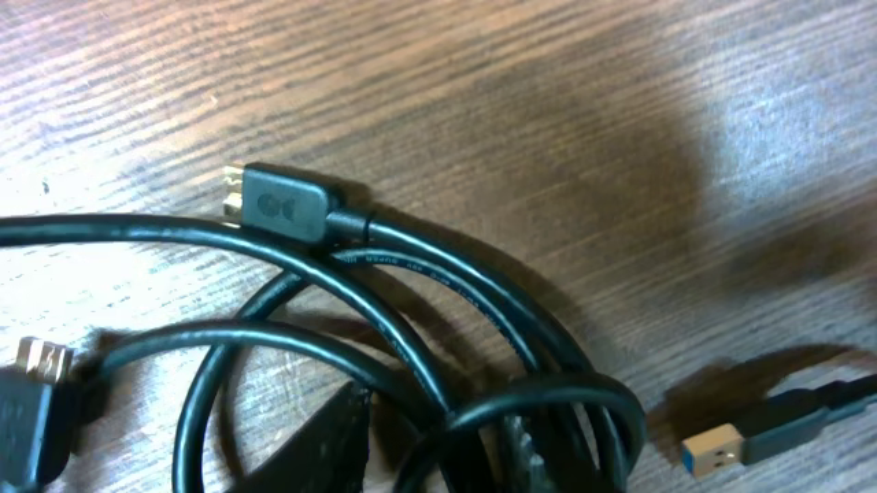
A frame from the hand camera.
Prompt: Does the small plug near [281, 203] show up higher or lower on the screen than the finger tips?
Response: Higher.

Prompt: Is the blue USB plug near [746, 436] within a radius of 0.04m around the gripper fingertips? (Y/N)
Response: N.

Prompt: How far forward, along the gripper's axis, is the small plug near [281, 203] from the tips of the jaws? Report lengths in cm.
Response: 2.2

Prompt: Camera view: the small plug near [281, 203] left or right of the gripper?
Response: left

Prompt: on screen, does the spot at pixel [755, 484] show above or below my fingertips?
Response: Below.

